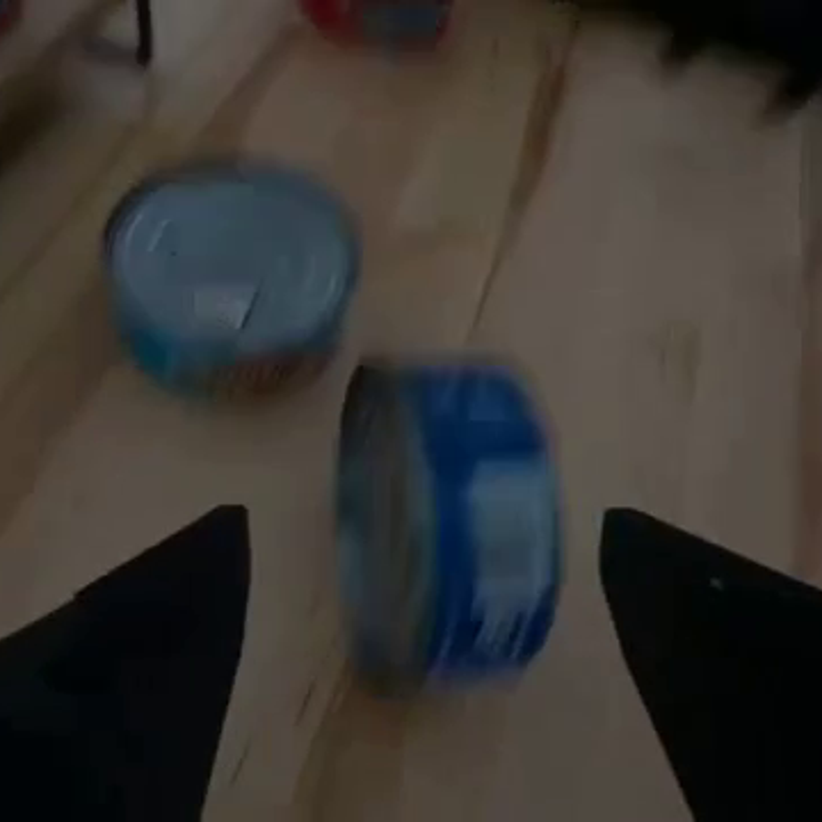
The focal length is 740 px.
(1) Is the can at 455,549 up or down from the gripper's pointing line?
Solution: The gripper should go down.
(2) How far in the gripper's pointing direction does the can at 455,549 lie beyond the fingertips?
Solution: About 40 millimeters, forward only.
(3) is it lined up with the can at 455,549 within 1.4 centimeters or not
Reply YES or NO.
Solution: NO
